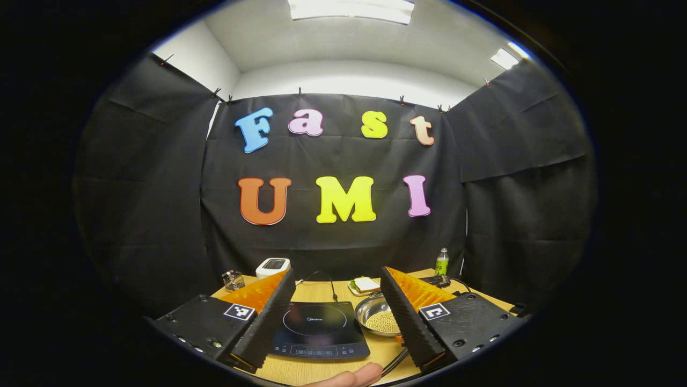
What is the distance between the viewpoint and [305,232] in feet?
2.92

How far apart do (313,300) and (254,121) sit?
1196 millimetres

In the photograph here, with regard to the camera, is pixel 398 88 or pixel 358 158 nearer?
pixel 358 158

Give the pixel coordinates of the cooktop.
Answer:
[319,325]

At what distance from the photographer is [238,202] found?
2.731 feet

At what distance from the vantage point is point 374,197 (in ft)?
3.22

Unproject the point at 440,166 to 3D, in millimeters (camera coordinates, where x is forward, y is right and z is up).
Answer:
(1043, 687, 235)

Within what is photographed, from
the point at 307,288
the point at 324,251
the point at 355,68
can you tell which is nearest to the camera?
the point at 307,288

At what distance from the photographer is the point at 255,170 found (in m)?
0.89

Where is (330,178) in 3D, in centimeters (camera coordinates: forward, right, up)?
(96.4, -6.3, 11.4)

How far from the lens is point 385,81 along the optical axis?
120.3 centimetres

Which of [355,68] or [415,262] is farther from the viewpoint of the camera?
[355,68]

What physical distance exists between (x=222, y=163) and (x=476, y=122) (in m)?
1.72

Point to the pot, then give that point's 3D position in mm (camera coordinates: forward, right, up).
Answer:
(370, 307), at (429, 90, -399)

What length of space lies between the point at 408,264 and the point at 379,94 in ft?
4.69

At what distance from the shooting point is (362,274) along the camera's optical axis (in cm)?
89.0

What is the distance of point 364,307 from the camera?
0.42 meters

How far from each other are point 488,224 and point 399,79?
1.57 m

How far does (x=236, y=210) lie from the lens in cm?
82.1
